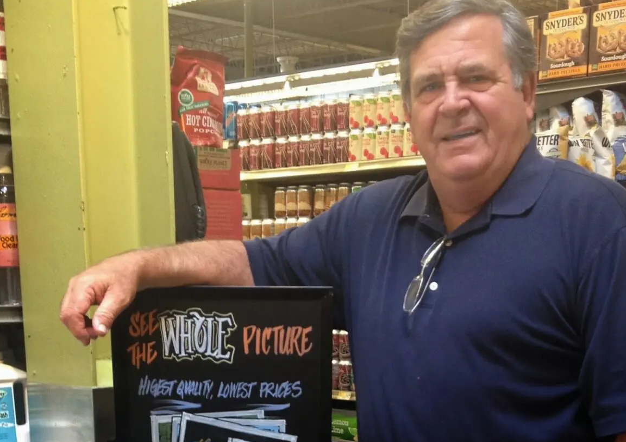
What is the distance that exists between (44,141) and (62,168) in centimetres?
11

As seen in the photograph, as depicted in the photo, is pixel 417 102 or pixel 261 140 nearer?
pixel 417 102

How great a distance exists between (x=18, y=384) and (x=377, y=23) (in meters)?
11.1

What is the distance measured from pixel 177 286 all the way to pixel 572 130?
9.85ft

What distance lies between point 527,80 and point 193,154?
4.12ft

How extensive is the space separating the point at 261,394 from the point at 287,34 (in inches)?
459

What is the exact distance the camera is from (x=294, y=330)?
152cm

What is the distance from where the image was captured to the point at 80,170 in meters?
1.98

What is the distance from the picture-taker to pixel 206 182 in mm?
3414

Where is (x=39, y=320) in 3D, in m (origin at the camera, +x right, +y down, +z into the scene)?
(-0.78, 0.28, 2.11)

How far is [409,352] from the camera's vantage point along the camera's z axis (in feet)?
5.38

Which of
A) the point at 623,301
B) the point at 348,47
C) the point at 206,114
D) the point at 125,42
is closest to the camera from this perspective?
the point at 623,301

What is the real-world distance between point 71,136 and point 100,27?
1.03ft

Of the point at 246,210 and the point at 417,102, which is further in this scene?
the point at 246,210

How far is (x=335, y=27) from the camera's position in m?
12.7

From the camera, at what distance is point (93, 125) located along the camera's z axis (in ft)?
6.66

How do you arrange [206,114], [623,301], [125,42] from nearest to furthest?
[623,301] < [125,42] < [206,114]

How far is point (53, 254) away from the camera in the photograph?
2.06m

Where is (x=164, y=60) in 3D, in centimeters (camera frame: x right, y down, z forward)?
(-43, -47, 217)

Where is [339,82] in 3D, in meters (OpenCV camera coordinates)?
(0.24, -1.29, 7.05)

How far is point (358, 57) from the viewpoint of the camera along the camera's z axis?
14800 mm

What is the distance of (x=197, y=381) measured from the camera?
1529 millimetres

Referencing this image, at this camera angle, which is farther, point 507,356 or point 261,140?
point 261,140
